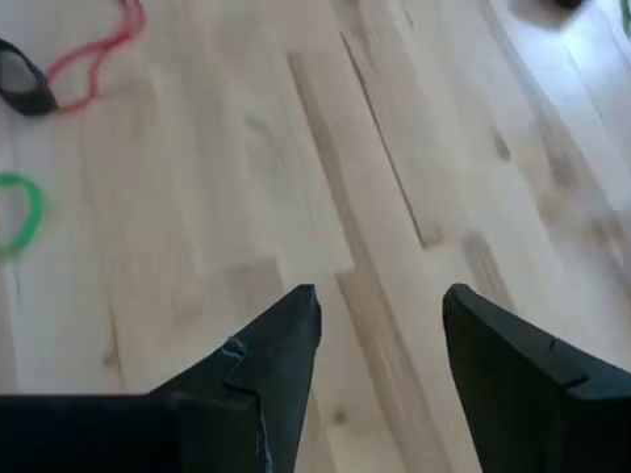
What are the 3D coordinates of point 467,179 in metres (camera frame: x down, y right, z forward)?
(-0.038, 0.101, 0.276)

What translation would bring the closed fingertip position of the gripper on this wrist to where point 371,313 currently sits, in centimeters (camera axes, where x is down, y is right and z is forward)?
(2.6, 1.3, 13.4)

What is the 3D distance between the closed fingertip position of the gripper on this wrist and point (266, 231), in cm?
15.1

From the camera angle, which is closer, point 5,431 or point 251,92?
point 5,431

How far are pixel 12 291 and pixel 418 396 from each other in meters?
0.22

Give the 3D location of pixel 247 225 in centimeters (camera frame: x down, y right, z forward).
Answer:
(-0.7, -3.8, 25.1)

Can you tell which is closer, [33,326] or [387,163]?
[33,326]

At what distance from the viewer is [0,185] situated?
0.796ft

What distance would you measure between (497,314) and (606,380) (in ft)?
0.09

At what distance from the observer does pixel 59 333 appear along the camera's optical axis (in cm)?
22.3

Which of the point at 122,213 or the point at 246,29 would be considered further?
the point at 246,29

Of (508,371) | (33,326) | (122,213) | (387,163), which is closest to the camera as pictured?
(508,371)

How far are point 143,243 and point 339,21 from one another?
7.99 inches

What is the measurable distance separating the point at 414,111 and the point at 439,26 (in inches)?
3.18

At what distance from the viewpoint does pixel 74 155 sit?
252 mm

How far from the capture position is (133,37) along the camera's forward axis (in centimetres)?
28.1

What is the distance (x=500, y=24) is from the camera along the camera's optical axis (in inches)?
12.67

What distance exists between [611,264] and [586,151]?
0.276 ft

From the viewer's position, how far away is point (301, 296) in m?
0.10

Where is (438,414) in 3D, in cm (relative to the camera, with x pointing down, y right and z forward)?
(9.7, 6.7, 22.9)

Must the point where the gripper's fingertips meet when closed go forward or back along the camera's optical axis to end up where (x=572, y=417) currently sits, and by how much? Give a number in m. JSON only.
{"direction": "back", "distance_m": 0.053}

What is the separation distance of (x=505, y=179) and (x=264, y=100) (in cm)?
16.7

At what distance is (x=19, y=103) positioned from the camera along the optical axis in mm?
246

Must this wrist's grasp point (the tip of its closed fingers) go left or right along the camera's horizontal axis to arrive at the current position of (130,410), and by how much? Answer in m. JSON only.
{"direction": "left", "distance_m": 0.033}

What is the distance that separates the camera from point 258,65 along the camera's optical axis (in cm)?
28.5

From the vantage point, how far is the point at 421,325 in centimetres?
24.3

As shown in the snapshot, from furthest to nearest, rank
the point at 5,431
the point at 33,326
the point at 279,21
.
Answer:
the point at 279,21 > the point at 33,326 > the point at 5,431
